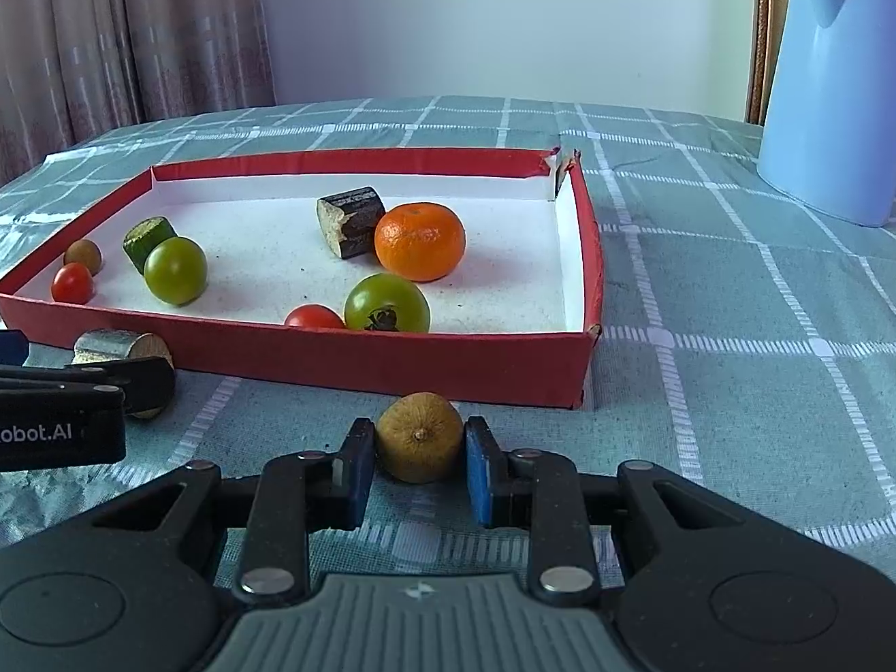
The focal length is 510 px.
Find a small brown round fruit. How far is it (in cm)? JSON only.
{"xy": [421, 428], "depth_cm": 13.6}
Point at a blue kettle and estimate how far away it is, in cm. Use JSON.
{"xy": [833, 146], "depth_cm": 30.1}
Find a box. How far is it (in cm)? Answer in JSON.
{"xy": [519, 293], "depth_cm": 24.3}
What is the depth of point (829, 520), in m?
0.121
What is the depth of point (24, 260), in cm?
24.6
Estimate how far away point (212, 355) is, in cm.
19.5
